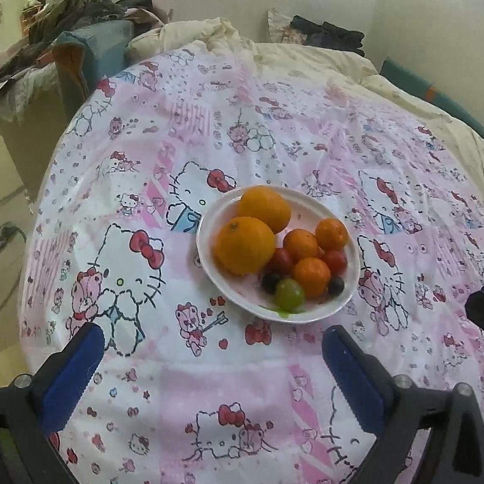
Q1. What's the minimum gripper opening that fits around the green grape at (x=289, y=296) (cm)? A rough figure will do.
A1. About 3 centimetres across.

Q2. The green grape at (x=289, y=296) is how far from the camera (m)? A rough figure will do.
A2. It's roughly 0.25 metres from the lens.

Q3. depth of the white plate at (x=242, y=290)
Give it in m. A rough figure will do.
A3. About 0.27 metres from the camera.

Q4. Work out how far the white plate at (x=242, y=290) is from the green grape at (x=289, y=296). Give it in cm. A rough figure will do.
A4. That's roughly 5 centimetres.

